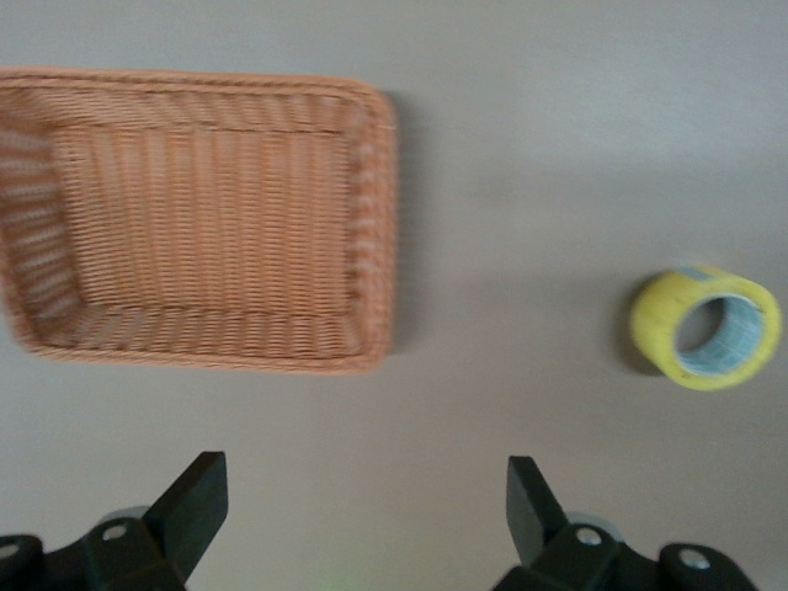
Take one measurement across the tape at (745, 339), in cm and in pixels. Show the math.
True span: about 11.0 cm
Edge pixels: (684, 386), (724, 272)
Span in pixels = sqrt((724 - 684)^2 + (386 - 272)^2) = 121 px
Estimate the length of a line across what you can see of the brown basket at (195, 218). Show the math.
True span: about 24.4 cm
Edge pixels: (189, 365), (200, 74)
Span in pixels = sqrt((200 - 189)^2 + (365 - 74)^2) = 291 px
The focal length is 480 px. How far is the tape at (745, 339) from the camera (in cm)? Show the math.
Distance from the camera = focal length * true span / span in pixels = 480 * 11.0 / 121 = 43.6 cm
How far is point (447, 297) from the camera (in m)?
0.471
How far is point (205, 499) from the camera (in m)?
0.135
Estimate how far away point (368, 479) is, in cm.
53.7
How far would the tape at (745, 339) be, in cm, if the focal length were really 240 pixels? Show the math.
Distance from the camera = focal length * true span / span in pixels = 240 * 11.0 / 121 = 21.8 cm
